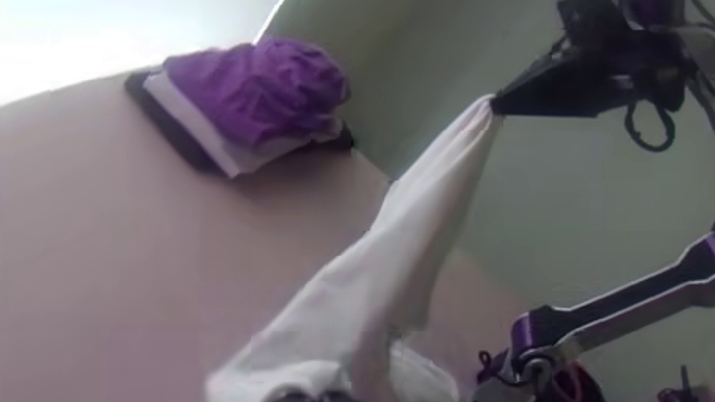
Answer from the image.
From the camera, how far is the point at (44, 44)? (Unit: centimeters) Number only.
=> 67.6
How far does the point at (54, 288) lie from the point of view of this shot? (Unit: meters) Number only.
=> 0.420
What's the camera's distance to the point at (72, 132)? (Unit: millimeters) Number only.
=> 568
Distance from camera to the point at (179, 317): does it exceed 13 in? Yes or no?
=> Yes.
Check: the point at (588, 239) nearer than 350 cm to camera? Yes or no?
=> Yes.
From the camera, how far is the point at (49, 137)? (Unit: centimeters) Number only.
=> 53.9
